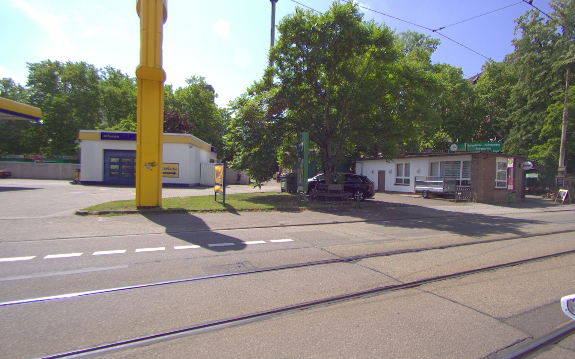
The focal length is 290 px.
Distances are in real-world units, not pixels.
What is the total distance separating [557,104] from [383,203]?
977 inches

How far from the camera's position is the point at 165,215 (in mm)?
9935

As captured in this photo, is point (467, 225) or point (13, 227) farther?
point (467, 225)

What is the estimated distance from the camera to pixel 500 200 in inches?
763

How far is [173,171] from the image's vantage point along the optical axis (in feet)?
84.8

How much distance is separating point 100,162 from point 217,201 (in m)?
18.8

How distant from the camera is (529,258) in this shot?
233 inches

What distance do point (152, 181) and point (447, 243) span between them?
967 centimetres

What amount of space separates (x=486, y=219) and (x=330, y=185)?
700cm

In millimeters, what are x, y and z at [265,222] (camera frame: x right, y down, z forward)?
(-784, 1249, 9377)

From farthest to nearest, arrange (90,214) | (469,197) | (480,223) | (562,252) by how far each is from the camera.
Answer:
(469,197) > (480,223) > (90,214) > (562,252)

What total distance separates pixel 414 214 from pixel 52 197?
16502 millimetres

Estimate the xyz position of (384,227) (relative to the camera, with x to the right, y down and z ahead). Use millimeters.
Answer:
(2895, 1363, 9048)

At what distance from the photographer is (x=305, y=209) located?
12499 millimetres

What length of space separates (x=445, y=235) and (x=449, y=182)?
1587cm

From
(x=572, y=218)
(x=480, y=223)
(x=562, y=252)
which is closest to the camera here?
(x=562, y=252)

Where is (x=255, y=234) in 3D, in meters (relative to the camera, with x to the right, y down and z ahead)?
(-0.86, 1.30, 7.49)

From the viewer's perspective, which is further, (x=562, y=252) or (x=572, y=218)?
(x=572, y=218)

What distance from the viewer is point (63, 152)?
138ft

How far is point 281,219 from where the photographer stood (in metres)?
10.1

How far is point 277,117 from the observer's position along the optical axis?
16.1 m

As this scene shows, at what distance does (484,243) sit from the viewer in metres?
7.13

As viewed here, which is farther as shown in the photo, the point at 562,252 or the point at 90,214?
the point at 90,214
